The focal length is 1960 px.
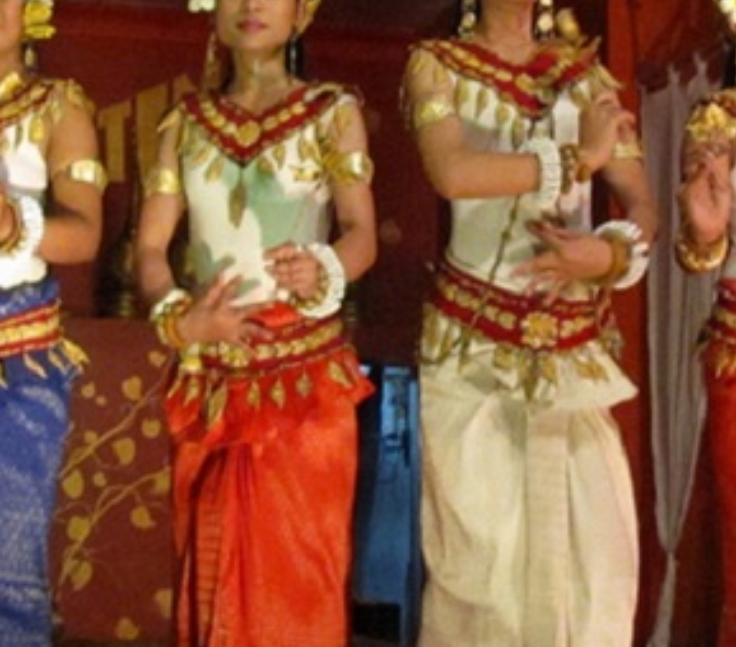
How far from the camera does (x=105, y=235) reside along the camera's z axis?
758cm

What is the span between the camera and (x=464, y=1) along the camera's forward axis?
3.29 m

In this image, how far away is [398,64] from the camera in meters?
8.30

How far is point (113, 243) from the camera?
752 cm

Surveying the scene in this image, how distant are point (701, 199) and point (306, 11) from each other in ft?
2.44

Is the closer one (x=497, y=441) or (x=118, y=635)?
(x=497, y=441)

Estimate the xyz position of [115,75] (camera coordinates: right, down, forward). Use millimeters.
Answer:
(-1011, -996, 7853)

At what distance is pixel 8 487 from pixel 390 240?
16.7ft

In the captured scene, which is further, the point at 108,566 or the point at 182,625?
the point at 108,566

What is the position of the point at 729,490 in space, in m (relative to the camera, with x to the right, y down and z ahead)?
(0.60, 0.28, 3.25)

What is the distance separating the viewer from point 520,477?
3.10m

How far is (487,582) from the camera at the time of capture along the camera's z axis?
3.07 meters

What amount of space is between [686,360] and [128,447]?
6.90 ft

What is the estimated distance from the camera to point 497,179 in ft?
9.89

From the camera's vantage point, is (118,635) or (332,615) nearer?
(332,615)

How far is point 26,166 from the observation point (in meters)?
3.26

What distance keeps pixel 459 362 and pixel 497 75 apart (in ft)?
1.55

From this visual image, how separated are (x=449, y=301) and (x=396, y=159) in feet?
16.7

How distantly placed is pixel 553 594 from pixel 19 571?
855 mm

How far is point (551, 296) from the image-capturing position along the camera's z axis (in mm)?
3119

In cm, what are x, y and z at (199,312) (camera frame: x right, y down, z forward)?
(-26, -2, 301)
